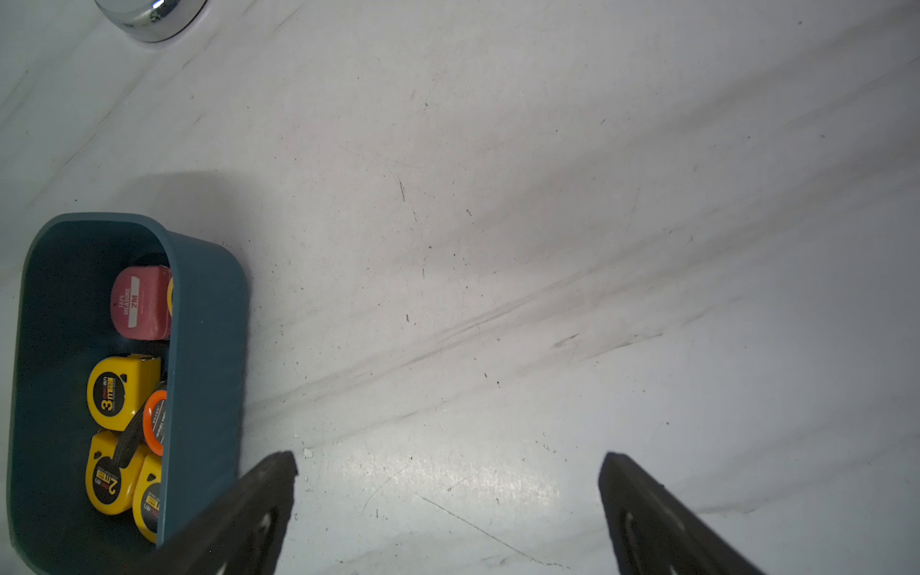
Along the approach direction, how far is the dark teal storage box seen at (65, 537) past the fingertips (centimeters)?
about 8.4 centimeters

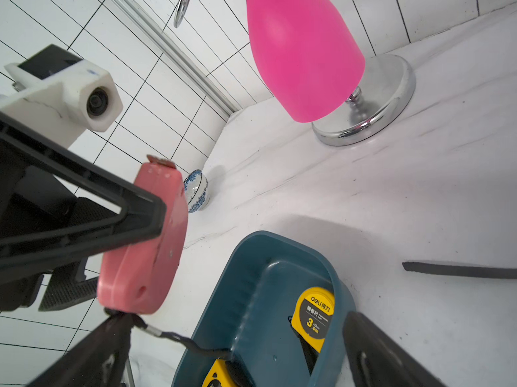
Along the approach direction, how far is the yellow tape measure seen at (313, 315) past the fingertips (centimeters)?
about 9.9 centimeters

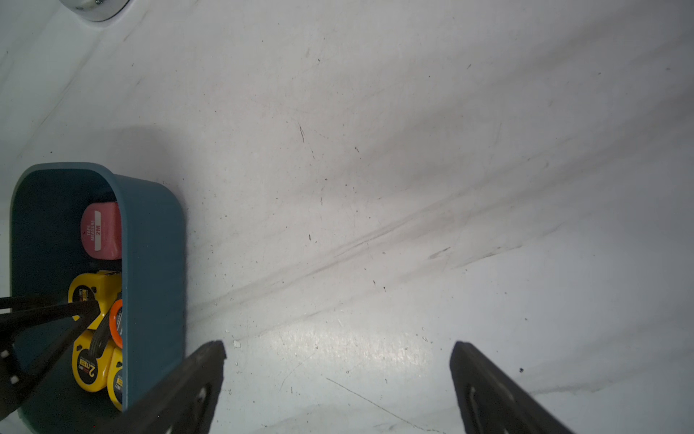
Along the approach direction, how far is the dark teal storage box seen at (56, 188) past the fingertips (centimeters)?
about 17.1 centimeters

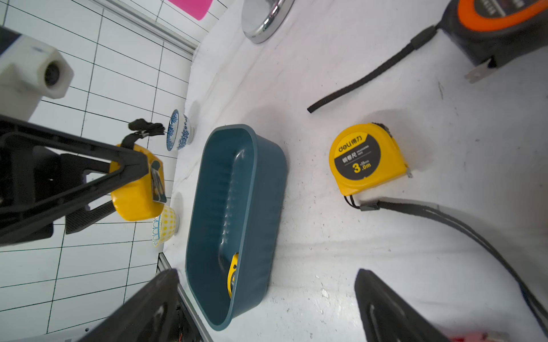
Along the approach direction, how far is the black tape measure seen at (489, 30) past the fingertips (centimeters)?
about 6.9 centimeters

